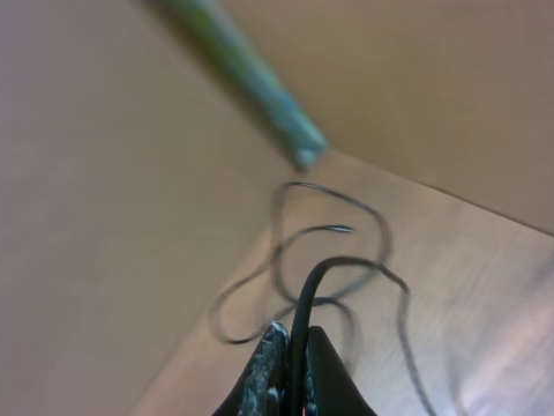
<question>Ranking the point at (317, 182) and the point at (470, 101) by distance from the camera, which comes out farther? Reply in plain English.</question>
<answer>Between the point at (317, 182) and the point at (470, 101), the more distant from the lens is the point at (317, 182).</answer>
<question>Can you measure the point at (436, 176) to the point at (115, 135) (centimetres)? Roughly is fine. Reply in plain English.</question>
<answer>The point at (436, 176) and the point at (115, 135) sit about 38 cm from each other.</answer>
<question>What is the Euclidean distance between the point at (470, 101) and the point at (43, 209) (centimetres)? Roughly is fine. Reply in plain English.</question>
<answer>From the point at (470, 101) to the point at (43, 209) it is 43 cm.</answer>
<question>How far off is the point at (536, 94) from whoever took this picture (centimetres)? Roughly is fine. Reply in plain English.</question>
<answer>In this image, the depth of the point at (536, 94) is roughly 23 cm.</answer>
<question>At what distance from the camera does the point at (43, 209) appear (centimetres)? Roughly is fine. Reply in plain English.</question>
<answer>From where the picture was taken, the point at (43, 209) is about 42 cm away.</answer>
